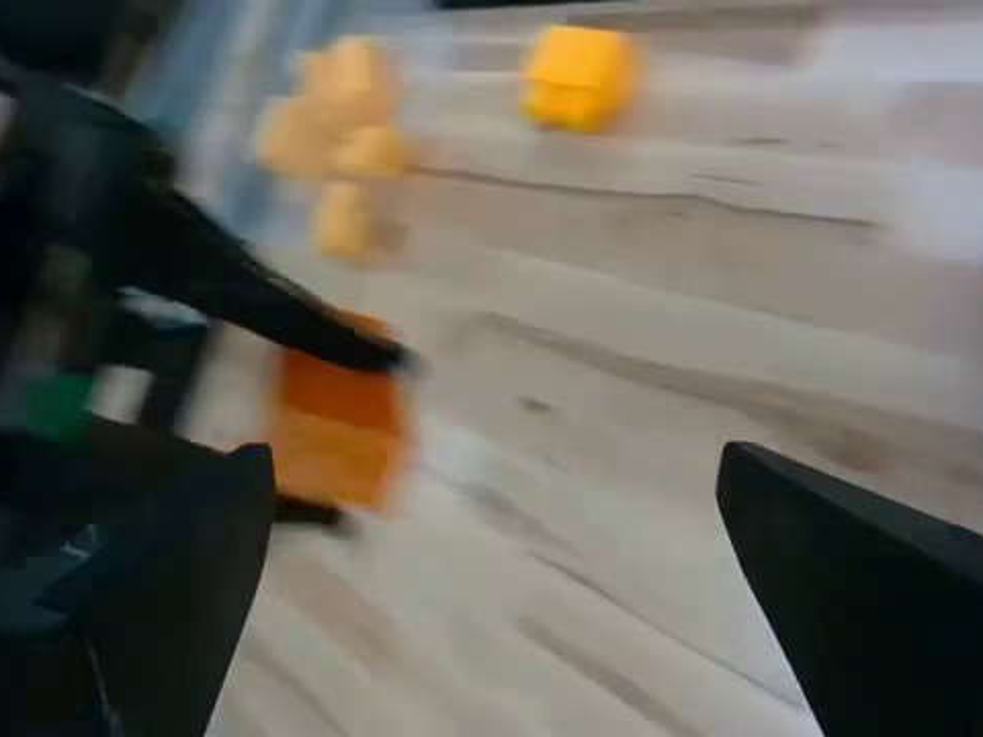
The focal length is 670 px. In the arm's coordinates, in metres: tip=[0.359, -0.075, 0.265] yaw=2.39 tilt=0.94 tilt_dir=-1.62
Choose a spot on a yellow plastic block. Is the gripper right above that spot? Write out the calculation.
Yellow plastic block: pixel (582, 64)
Where the gripper would land: (863, 537)
Offset right in the picture ≈ -0.101 m
Offset up in the picture ≈ 0.289 m
Picture right, in the arm's axes = (cos(yaw), sin(yaw)) = (cos(2.39), sin(2.39)) = (-0.731, 0.683)
Picture up, in the arm's axes = (-sin(yaw), cos(yaw)) = (-0.683, -0.731)
Move = offset right × picture right + offset up × picture up = -0.101 × (-0.731, 0.683) + 0.289 × (-0.683, -0.731) = (-0.124, -0.280) m
Target = tip + move = (0.359, -0.075) + (-0.124, -0.280) = (0.235, -0.355) m
Distance to move = √((-0.124)² + (-0.280)²) = 0.306 m
Lined up (within 0.02 m)? 0.306 ≥ 0.02, so no
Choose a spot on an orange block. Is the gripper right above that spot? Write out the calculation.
Orange block: pixel (340, 408)
Where the gripper would land: (863, 537)
Offset right in the picture ≈ -0.045 m
Offset up in the picture ≈ 0.018 m
Picture right, in the arm's axes = (cos(yaw), sin(yaw)) = (cos(2.39), sin(2.39)) = (-0.731, 0.683)
Picture up, in the arm's axes = (-sin(yaw), cos(yaw)) = (-0.683, -0.731)
Move = offset right × picture right + offset up × picture up = -0.045 × (-0.731, 0.683) + 0.018 × (-0.683, -0.731) = (0.021, -0.044) m
Target = tip + move = (0.359, -0.075) + (0.021, -0.044) = (0.380, -0.119) m
Distance to move = √(0.021² + (-0.044)²) = 0.049 m
Lined up (within 0.02 m)? 0.049 ≥ 0.02, so no
